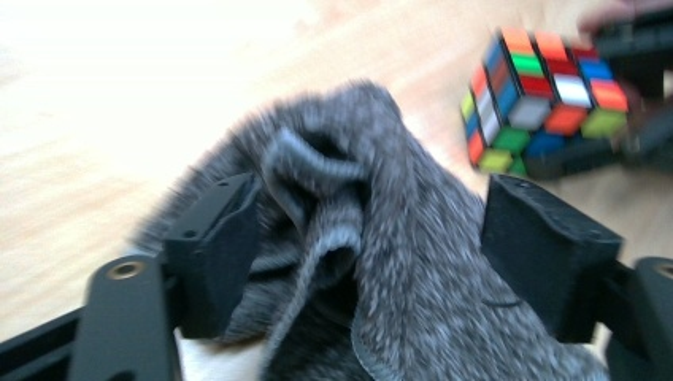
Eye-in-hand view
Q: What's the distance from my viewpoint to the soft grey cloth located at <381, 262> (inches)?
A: 4.2 in
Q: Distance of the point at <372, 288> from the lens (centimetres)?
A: 10.3 cm
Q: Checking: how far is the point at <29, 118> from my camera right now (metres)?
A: 0.191 m
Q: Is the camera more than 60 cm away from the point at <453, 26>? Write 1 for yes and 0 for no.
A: 0
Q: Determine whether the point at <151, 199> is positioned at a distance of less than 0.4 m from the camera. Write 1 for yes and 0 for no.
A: 1
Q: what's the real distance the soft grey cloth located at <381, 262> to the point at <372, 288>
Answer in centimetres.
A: 0.8 cm
